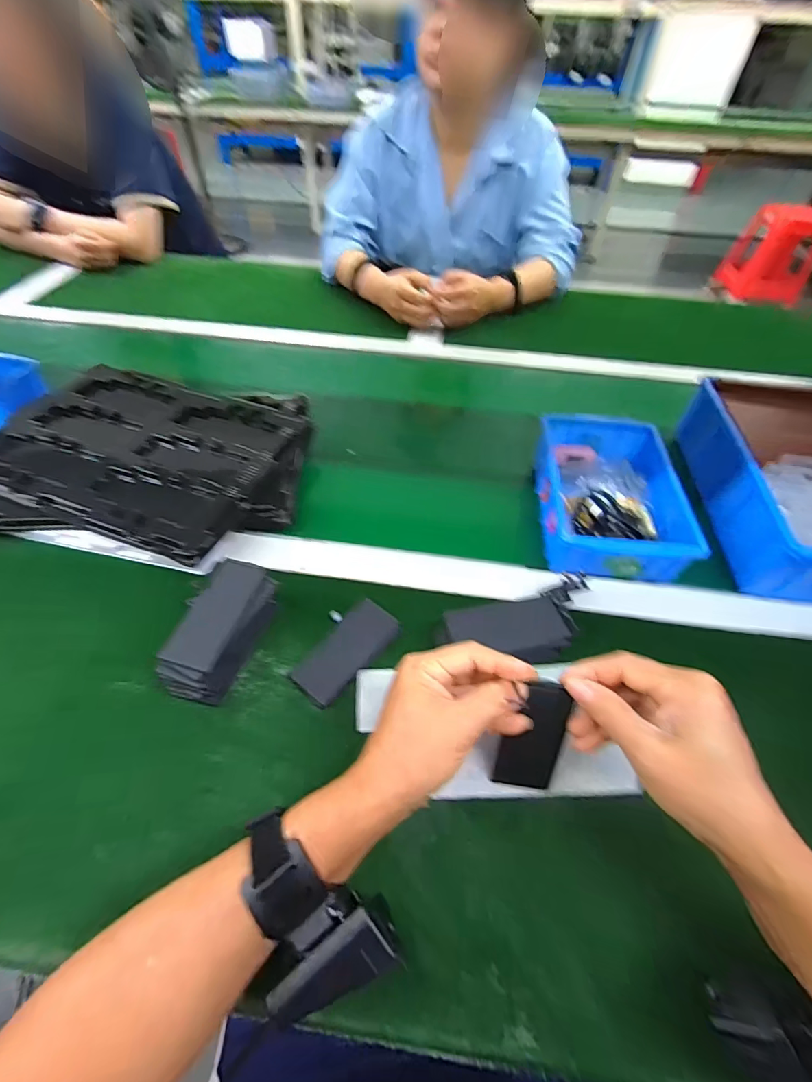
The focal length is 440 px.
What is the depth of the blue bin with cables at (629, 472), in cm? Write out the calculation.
Edges: (542, 540), (707, 540)
Actual span ~ 18.3 cm
Span in pixels = 707 - 542 = 165 px
Distance from the camera = focal length * actual span / span in pixels = 440 * 18.3 / 165 = 48.8 cm
